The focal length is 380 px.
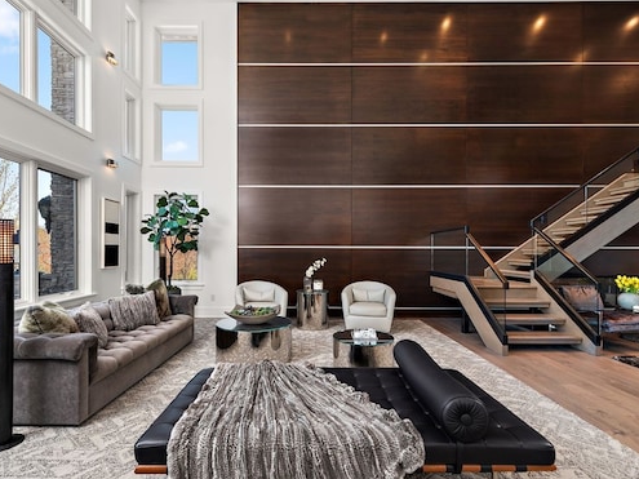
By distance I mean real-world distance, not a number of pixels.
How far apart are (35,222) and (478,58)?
7.65m

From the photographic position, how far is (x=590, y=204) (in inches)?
268

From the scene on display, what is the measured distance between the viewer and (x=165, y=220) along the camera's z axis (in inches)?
258

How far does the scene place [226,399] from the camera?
2.04 meters

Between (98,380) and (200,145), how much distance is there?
17.4 ft

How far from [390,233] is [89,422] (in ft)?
18.4

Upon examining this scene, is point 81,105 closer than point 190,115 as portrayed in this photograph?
Yes

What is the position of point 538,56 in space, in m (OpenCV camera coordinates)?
(4.09, -3.41, 7.30)

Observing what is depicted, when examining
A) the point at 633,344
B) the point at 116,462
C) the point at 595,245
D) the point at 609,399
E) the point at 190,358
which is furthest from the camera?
the point at 595,245

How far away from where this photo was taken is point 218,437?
163 cm

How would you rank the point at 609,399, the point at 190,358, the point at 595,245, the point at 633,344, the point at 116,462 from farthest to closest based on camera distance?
the point at 595,245, the point at 633,344, the point at 190,358, the point at 609,399, the point at 116,462

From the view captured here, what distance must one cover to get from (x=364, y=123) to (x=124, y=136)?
4280mm

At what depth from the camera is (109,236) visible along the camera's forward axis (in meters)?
5.94

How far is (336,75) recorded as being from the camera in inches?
285

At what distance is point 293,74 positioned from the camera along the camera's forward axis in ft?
23.6

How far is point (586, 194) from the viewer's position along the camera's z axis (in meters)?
6.87

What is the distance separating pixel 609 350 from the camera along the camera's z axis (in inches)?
196

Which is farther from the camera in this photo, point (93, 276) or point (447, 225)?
point (447, 225)

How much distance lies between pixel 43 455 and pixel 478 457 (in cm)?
252

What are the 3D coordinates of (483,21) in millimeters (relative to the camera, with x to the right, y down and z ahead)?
(3039, -4050, 7271)

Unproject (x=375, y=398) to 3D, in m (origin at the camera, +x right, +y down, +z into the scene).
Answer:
(0.33, 0.94, 2.23)

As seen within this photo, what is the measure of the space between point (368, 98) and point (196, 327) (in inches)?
202
